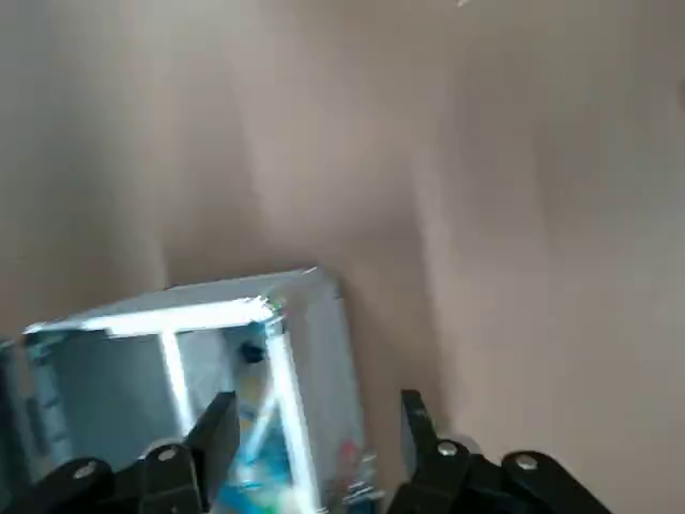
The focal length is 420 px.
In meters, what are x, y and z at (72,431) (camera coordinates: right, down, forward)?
(-0.179, 0.113, 0.271)

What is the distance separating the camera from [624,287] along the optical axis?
0.27 metres

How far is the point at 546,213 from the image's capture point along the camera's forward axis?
0.27 m

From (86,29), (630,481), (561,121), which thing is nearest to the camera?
(561,121)

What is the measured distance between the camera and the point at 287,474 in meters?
0.31

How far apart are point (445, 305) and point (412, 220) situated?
66 millimetres

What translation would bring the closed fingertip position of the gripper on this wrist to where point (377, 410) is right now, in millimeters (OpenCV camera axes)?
(34, 62, 162)

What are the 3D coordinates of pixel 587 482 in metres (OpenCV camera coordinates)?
(0.173, 0.159, 0.292)

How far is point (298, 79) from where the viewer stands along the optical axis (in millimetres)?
297

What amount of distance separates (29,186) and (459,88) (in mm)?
365

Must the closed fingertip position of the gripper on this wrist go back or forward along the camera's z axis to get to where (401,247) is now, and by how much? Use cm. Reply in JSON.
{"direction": "forward", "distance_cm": 14.1}

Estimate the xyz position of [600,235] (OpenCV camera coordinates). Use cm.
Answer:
(16.8, -1.6, 26.8)

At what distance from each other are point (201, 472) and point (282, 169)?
0.768 feet

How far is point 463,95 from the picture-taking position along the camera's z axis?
275mm

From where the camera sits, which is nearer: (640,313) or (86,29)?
(640,313)

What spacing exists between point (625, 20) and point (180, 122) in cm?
30.8

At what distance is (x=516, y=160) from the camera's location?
0.896ft

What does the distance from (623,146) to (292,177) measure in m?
0.22

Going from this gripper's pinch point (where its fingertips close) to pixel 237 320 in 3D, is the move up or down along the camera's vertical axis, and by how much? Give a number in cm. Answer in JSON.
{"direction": "up", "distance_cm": 2.2}

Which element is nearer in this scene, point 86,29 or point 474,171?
point 474,171

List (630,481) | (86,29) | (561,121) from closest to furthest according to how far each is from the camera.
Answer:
(561,121) → (630,481) → (86,29)

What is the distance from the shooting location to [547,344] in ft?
0.93

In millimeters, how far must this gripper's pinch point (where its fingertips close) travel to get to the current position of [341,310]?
158

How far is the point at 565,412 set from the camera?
0.946 feet

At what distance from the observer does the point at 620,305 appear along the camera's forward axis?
0.891 ft

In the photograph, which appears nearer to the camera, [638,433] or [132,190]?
[638,433]

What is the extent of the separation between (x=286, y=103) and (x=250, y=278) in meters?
0.13
